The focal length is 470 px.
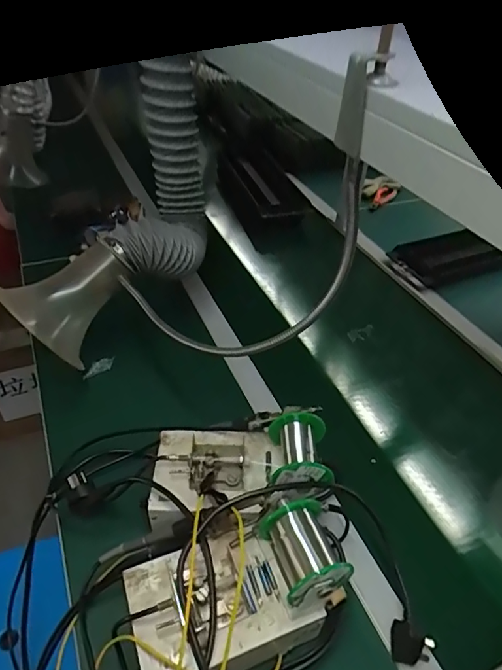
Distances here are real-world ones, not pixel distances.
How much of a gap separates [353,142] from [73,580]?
598 mm

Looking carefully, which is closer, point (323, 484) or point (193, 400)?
point (323, 484)

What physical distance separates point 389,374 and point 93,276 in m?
0.556

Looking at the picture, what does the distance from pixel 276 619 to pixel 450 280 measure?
0.811 m

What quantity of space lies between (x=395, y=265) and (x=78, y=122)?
4.707ft

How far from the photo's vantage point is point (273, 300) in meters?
1.093

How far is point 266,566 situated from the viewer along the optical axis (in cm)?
49.4

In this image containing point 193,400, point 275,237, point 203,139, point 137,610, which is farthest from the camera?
point 203,139

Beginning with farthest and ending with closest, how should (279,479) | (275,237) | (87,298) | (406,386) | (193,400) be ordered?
(275,237), (193,400), (406,386), (87,298), (279,479)

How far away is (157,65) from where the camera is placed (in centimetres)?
71.7

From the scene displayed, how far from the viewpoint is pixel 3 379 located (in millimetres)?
1486

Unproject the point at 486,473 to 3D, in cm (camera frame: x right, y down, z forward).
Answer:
(40.7, 23.9, 81.8)

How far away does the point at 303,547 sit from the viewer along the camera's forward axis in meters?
0.461

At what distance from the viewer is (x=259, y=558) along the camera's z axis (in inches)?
19.90

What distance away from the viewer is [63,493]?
2.070 ft

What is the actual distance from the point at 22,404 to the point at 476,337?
1.381 meters

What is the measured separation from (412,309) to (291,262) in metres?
0.414

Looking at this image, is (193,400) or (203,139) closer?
(193,400)

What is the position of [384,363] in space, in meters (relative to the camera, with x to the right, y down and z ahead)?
(0.254, 0.054, 0.904)

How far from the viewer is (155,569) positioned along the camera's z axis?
49.0cm

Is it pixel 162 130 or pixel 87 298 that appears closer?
pixel 87 298

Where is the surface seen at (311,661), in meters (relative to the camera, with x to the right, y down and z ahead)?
(0.062, 0.335, 0.487)

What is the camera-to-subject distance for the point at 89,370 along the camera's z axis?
2.598 ft
